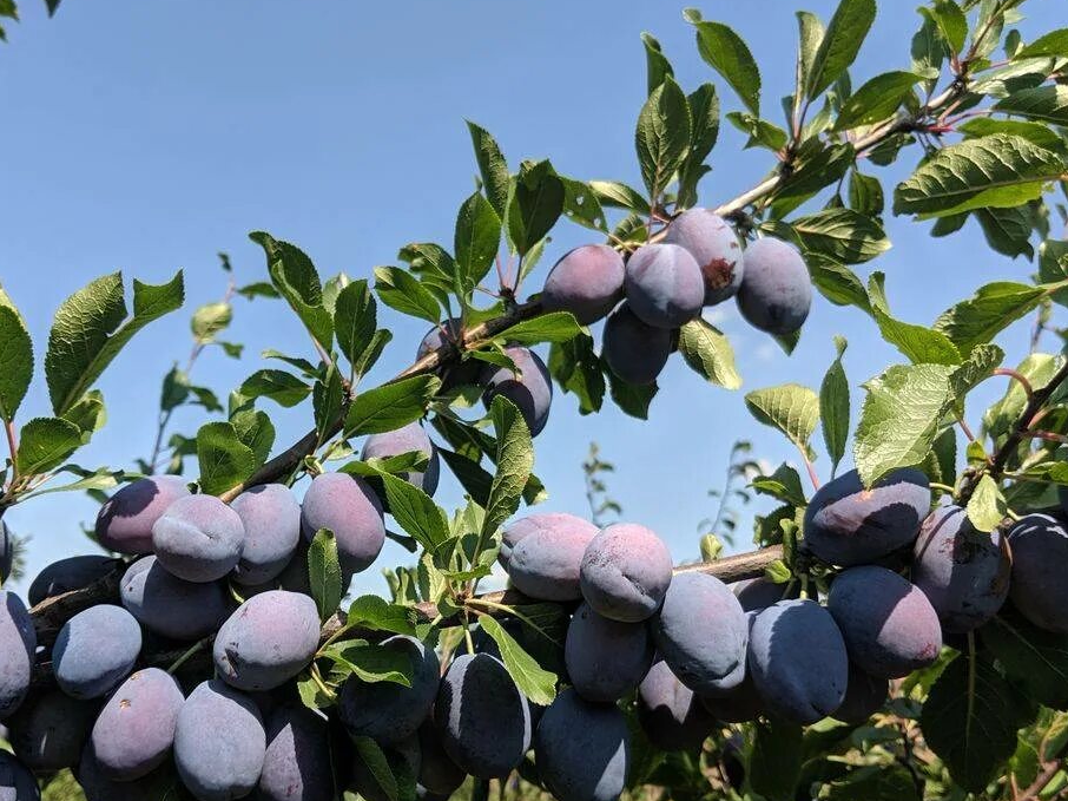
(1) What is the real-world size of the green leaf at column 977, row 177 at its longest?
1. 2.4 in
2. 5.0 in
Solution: 1.
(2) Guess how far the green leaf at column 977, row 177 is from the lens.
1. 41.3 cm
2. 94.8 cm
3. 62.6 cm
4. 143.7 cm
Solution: 1.
